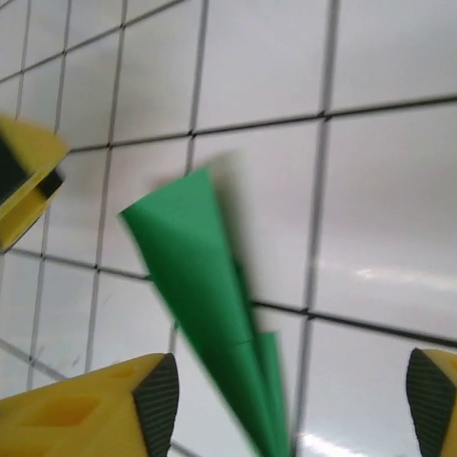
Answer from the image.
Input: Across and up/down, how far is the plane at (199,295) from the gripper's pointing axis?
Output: Left: 5.2 centimetres and down: 5.8 centimetres
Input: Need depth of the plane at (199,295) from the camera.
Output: Around 21.9 centimetres
